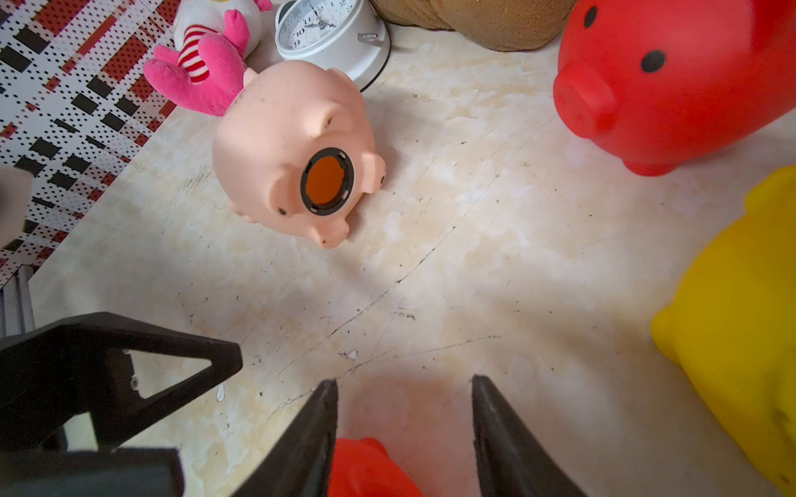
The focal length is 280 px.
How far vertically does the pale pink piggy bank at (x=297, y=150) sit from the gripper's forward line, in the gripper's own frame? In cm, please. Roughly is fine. up: 6
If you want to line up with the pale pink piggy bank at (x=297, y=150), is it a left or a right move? left
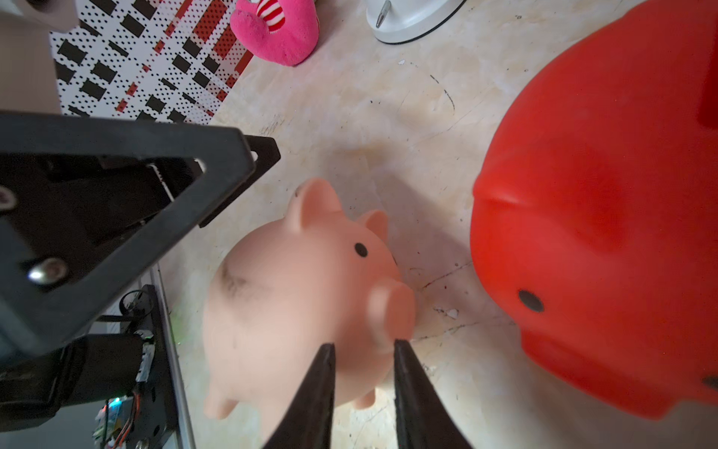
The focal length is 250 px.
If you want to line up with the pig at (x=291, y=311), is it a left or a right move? left
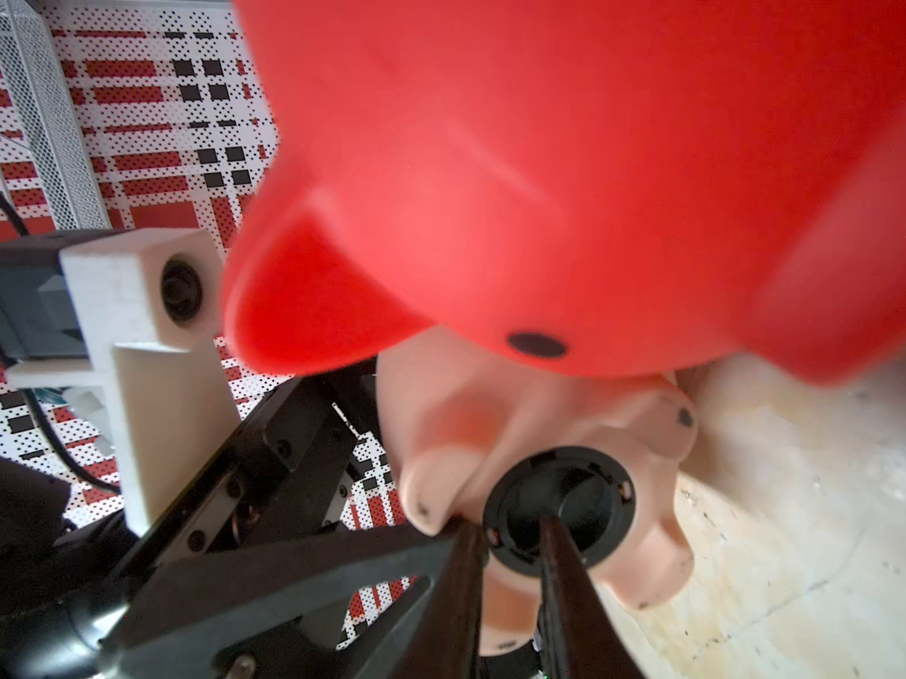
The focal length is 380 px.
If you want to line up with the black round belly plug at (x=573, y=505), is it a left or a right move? right
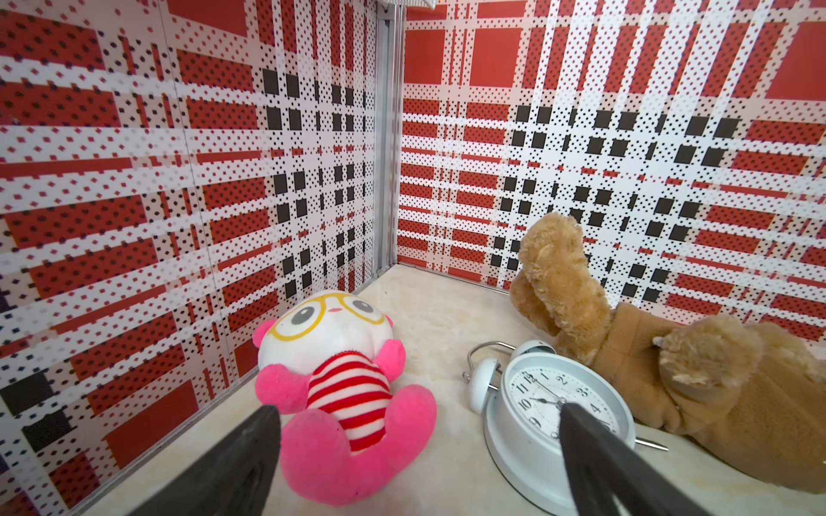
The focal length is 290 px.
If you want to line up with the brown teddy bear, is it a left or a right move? right
